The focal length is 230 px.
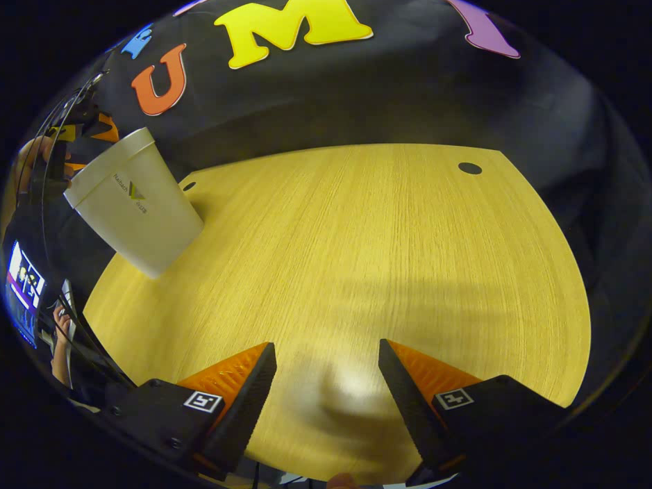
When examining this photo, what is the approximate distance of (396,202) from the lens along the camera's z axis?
330mm

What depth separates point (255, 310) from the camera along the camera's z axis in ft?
0.838

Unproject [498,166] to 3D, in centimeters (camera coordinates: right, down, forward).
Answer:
(36.7, -19.2, 33.7)

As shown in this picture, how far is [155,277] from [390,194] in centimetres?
47.7

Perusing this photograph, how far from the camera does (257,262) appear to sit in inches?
12.17

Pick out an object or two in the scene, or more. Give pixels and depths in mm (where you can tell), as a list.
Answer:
- yellow wooden table (369, 258): 272 mm
- cream bin (136, 205)

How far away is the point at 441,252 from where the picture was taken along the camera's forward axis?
25.1cm

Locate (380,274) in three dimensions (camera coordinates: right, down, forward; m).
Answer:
(0.064, 0.040, 0.252)

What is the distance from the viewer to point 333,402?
164mm

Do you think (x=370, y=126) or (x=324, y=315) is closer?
(x=324, y=315)

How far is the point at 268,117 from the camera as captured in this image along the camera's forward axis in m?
0.455

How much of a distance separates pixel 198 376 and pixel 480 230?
348 millimetres

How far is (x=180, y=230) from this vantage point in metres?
0.357

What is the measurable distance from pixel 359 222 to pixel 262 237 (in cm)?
15.3

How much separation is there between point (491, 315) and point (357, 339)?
0.499 feet

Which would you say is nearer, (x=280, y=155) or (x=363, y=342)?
(x=363, y=342)

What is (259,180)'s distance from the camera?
1.596 feet

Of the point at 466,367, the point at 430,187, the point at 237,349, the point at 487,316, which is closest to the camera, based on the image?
the point at 466,367
